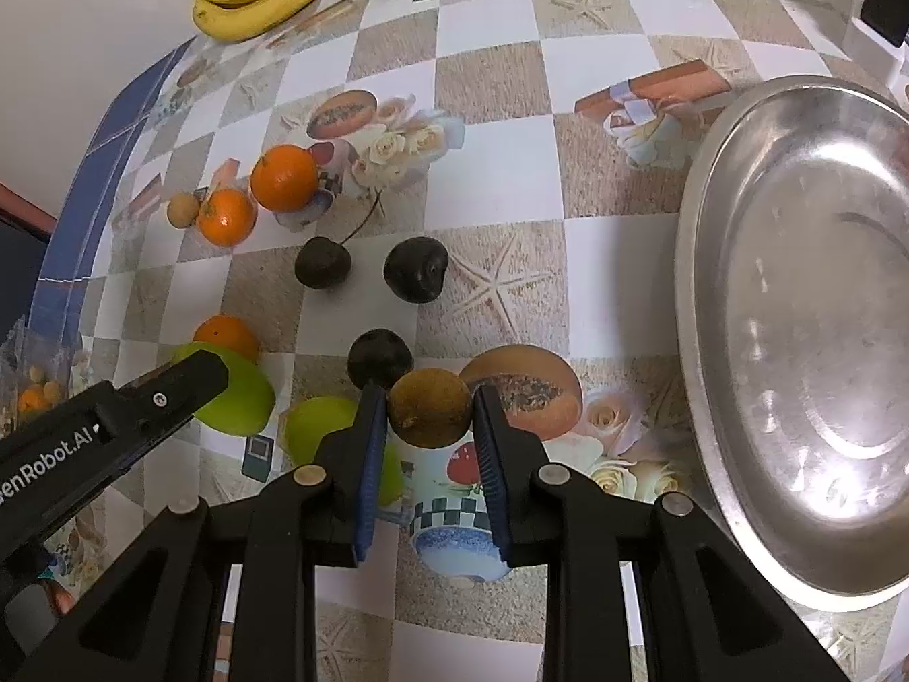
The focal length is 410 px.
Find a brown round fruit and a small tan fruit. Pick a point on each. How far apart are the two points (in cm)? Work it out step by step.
Brown round fruit: pixel (428, 406), depth ≈ 11.6 cm
Small tan fruit: pixel (182, 209), depth ≈ 25.9 cm
Offset in the image plane ≈ 20.0 cm
Depth offset = 25.9 - 11.6 = 14.3 cm
Total distance = sqrt(offset in the image plane^2 + depth offset^2) = sqrt(20.0^2 + 14.3^2) = 24.6 cm
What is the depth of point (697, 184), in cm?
12.4
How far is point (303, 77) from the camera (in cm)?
27.9
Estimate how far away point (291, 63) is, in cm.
29.3
